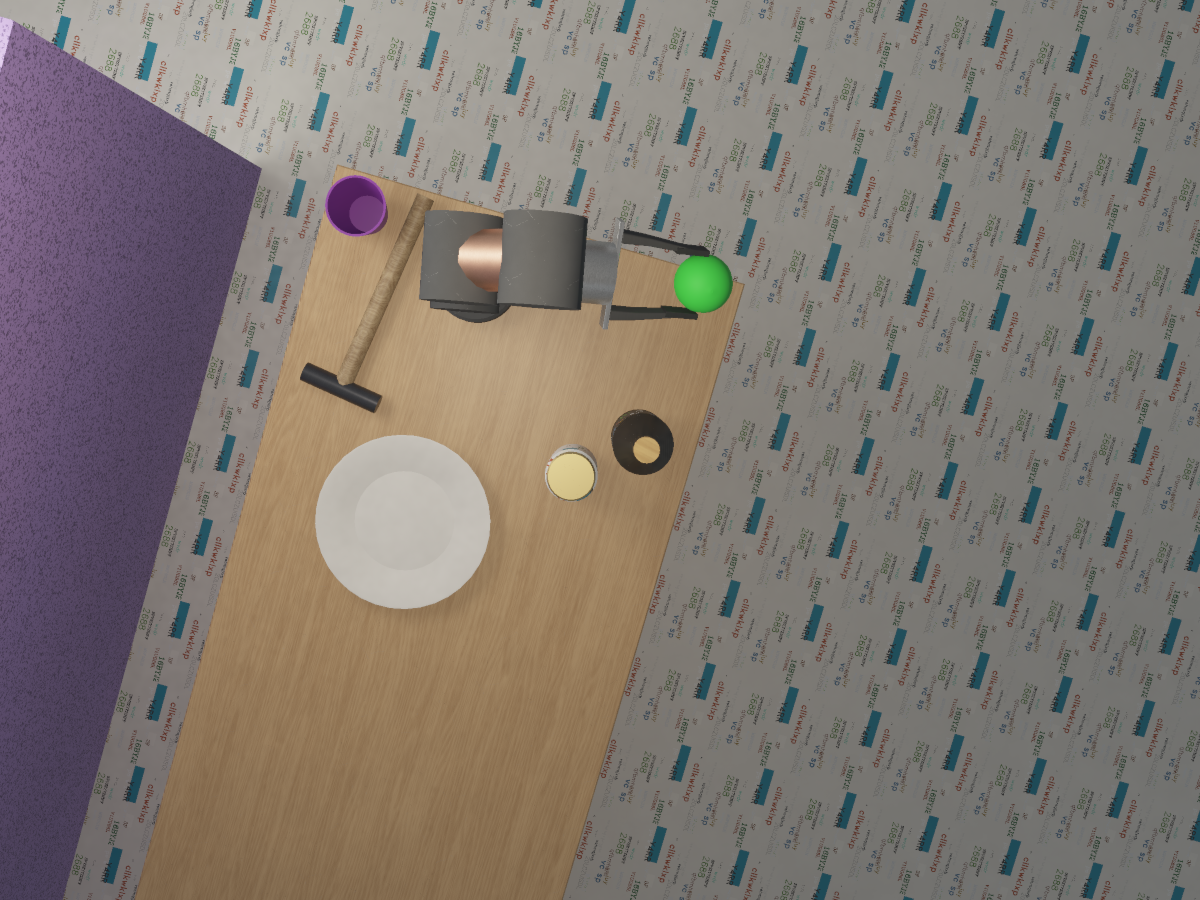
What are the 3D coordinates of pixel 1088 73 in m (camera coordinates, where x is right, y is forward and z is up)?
(0.884, 2.411, 0.681)

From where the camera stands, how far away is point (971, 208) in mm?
2425

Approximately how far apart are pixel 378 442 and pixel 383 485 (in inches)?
2.45

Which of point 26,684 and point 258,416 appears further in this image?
point 258,416

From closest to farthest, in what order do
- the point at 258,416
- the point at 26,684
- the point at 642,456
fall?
the point at 642,456 → the point at 26,684 → the point at 258,416

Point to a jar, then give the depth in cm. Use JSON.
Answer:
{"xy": [571, 472], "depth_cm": 169.3}

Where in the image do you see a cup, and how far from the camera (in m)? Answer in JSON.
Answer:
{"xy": [356, 206], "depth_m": 1.810}

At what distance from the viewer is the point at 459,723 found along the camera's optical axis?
6.098 ft

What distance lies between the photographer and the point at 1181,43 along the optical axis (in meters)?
2.408

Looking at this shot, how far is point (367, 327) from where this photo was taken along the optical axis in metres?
1.799

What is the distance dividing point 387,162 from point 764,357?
0.772m

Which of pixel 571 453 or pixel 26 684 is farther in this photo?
pixel 26 684

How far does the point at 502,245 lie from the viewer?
135.9cm

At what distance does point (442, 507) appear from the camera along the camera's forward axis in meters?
1.836

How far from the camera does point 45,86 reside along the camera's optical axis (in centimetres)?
149.9

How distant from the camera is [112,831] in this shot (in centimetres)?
249.2

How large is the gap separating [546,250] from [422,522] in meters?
0.622

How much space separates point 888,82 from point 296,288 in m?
1.138

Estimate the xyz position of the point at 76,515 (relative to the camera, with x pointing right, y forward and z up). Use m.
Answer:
(-0.781, 1.987, -0.098)
